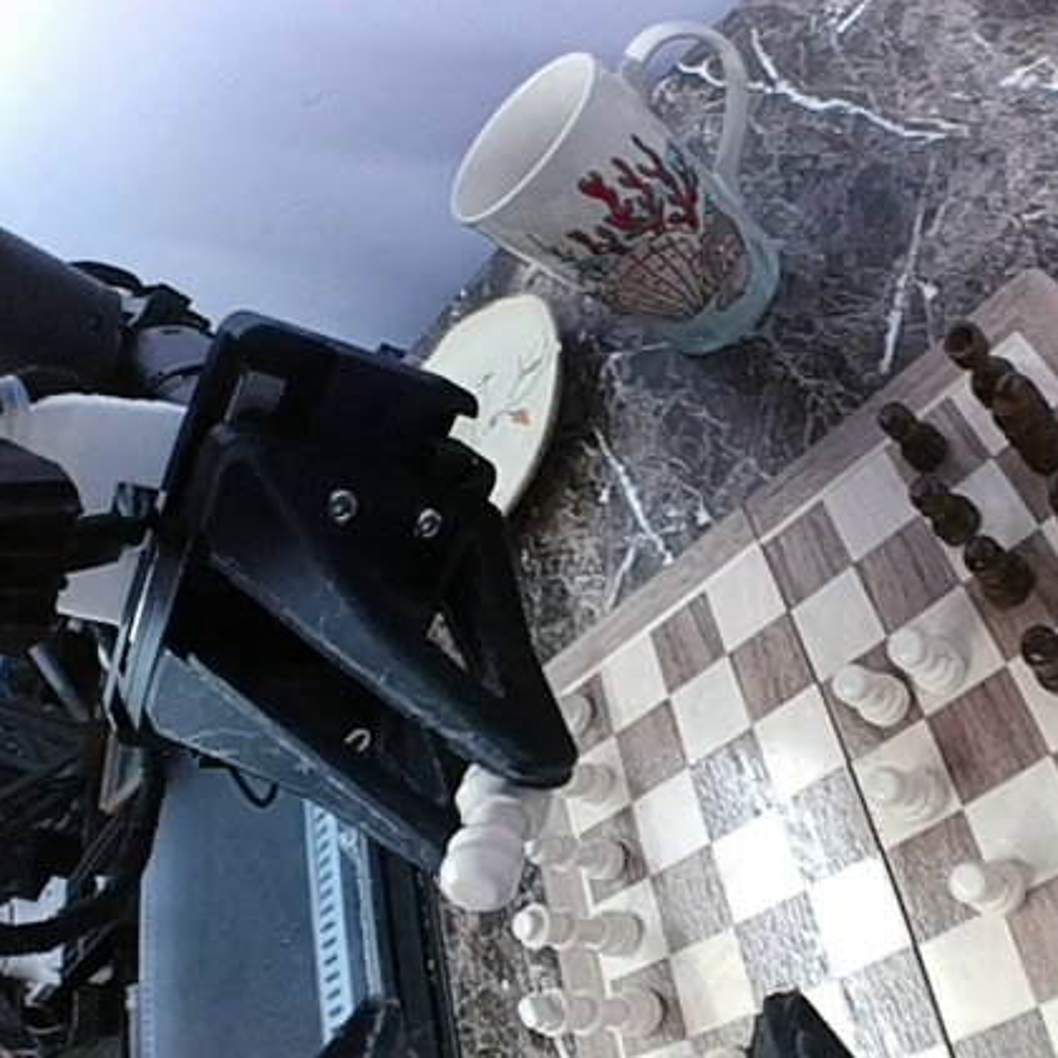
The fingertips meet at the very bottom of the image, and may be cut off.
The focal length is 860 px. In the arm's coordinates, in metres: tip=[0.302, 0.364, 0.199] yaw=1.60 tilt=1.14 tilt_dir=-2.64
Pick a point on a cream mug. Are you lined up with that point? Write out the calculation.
Cream mug: pixel (620, 195)
Spot straight below the gripper: (1008, 1000)
Error right in the image ≈ -0.057 m
Error up in the image ≈ 0.299 m
Image right, in the arm's axes = (cos(yaw), sin(yaw)) = (cos(1.60), sin(1.60)) = (-0.029, 1.000)
Image up, in the arm's axes = (-sin(yaw), cos(yaw)) = (-1.000, -0.029)
Move = error right · image right + error up · image up = -0.057 · (-0.029, 1.000) + 0.299 · (-1.000, -0.029) = (-0.297, -0.066) m
Goal = tip + move = (0.302, 0.364) + (-0.297, -0.066) = (0.005, 0.298) m
Length of the move = √((-0.297)² + (-0.066)²) = 0.304 m
Lined up (within 0.02 m)? 0.304 ≥ 0.02, so no
